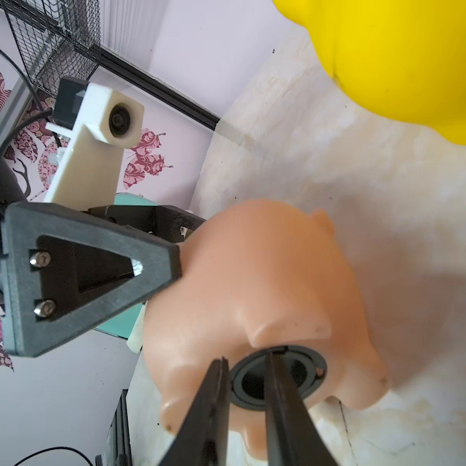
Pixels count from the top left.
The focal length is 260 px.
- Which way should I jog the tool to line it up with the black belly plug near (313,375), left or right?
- Right
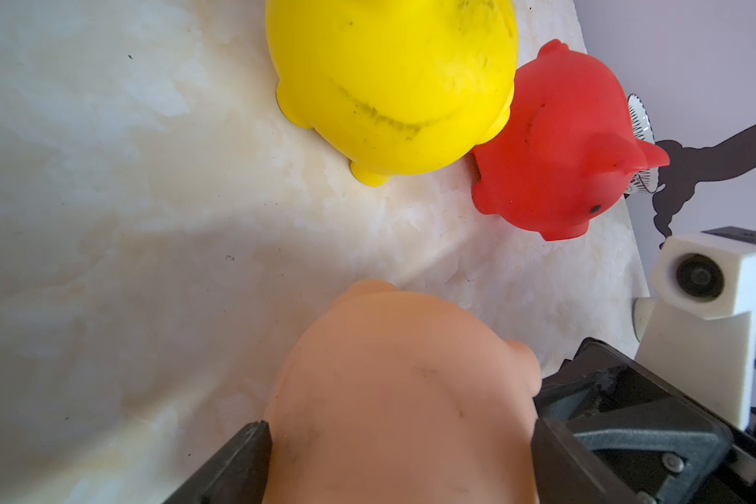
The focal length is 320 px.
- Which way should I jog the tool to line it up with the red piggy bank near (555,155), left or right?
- Right
